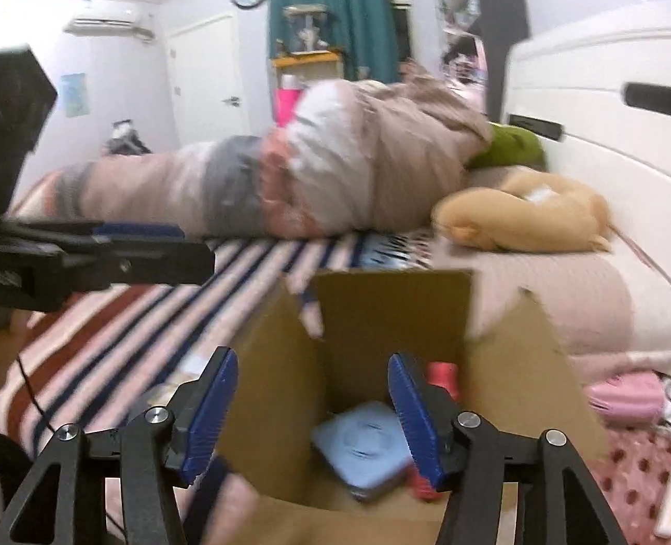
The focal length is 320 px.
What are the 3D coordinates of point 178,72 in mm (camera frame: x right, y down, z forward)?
(-1699, -2251, 2734)

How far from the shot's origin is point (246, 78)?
2.72 meters

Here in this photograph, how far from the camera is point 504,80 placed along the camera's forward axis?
3.666 feet

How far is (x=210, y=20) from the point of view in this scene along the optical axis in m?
2.39

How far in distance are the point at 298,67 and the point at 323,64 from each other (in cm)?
23.1

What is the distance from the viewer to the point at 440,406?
0.08 m

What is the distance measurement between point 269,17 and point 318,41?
2.007 ft

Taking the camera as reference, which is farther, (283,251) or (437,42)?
(437,42)

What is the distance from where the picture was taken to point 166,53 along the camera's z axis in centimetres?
260.9

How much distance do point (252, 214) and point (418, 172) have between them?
14.87 inches

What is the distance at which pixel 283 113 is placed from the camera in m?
2.49

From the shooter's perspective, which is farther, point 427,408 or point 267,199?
point 267,199

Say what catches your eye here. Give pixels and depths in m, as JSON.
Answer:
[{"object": "blue case", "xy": [361, 444], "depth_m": 0.254}, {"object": "pink bottle", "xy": [442, 376], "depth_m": 0.241}, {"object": "cardboard box", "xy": [392, 314], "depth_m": 0.244}]

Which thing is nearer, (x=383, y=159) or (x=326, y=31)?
(x=383, y=159)

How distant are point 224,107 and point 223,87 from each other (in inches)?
9.03

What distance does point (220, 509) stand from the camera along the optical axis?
0.22 metres

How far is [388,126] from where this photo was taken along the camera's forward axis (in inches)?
23.54

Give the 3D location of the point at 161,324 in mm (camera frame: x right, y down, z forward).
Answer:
(-289, 88, 471)
